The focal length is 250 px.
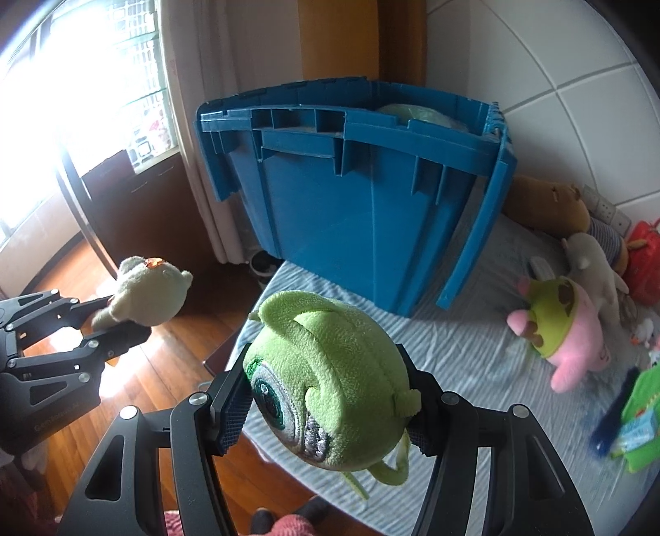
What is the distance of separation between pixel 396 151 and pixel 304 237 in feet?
0.72

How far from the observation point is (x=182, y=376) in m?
1.06

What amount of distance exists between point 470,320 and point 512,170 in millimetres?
293

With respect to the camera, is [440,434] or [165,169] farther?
[165,169]

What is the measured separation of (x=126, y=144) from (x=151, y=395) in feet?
4.39

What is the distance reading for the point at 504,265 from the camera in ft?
1.48

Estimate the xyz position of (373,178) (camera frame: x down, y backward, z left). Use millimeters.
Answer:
(-101, -234, -48)

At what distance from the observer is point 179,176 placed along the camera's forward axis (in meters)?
1.10

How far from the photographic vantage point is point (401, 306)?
0.36 m

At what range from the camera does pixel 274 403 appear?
8.1cm

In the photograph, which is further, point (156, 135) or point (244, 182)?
point (156, 135)

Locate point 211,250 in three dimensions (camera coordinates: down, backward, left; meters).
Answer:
(-0.192, -1.514, 0.724)

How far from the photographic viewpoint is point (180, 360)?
112.5cm

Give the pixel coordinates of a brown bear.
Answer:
[549,206]

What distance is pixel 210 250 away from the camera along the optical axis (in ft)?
4.93

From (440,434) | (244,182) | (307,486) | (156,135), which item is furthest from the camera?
(156,135)

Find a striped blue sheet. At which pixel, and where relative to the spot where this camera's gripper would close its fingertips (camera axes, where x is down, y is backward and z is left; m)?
(474, 351), offset (0.073, -0.207, -0.232)

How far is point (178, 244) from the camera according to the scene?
4.253 feet

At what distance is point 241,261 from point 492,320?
141.7 cm

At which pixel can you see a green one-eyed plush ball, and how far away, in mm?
[326, 379], 69 mm
